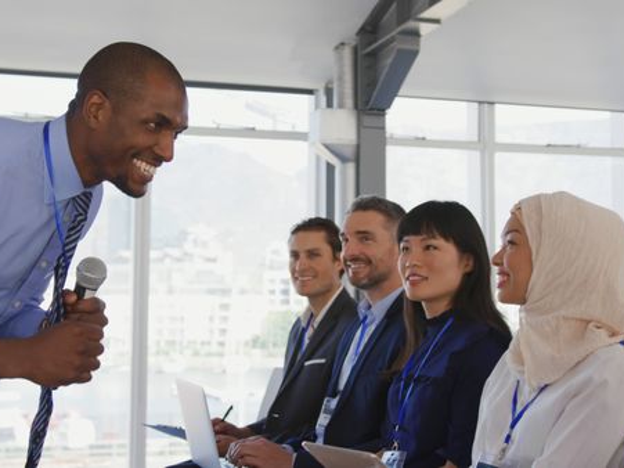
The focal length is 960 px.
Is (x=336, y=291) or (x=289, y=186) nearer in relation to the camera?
(x=336, y=291)

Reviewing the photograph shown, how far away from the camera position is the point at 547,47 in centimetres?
751

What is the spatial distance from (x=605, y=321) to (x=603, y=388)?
195mm

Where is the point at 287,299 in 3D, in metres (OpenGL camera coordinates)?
(-0.22, -0.58, -8.48)

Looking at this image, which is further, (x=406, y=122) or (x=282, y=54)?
(x=406, y=122)

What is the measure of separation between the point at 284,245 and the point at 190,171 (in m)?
1.06

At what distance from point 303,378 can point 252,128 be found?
4.61m

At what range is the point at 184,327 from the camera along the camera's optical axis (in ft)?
26.8

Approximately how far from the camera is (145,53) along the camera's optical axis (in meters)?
1.91

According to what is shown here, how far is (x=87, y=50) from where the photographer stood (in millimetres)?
7348

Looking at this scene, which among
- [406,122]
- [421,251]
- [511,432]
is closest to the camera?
[511,432]

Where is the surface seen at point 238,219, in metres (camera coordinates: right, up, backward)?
(-0.64, 0.13, -8.40)

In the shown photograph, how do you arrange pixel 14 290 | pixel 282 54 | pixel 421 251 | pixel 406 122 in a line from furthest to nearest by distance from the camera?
1. pixel 406 122
2. pixel 282 54
3. pixel 421 251
4. pixel 14 290

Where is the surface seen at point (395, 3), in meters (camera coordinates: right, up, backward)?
(0.56, 1.55, -6.43)

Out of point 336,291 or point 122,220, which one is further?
point 122,220

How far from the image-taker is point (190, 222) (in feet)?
27.1

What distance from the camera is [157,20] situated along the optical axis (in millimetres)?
6714

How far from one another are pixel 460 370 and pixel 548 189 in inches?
268

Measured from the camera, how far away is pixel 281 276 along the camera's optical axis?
8465mm

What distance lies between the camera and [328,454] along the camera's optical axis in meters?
2.62

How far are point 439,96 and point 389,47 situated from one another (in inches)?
90.4

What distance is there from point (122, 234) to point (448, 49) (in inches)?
122

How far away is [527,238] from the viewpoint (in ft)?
7.91
